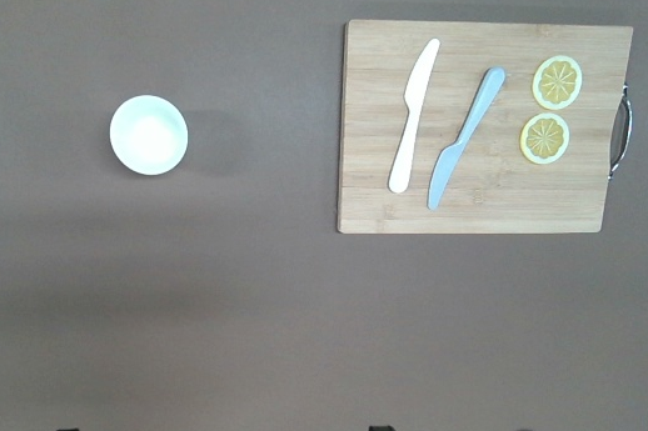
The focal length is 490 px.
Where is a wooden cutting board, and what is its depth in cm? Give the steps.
Pixel: (478, 206)
Edges: (482, 233), (487, 23)
Size in pixels = √((487 − 482)² + (233 − 23)²) = 210 px
True size ≈ 23.8 cm
Depth = focal length × true size ÷ size in pixels = 490 × 23.8 ÷ 210 = 55.5 cm
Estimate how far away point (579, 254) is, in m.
0.611
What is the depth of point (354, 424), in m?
0.642
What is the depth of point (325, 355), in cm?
62.0
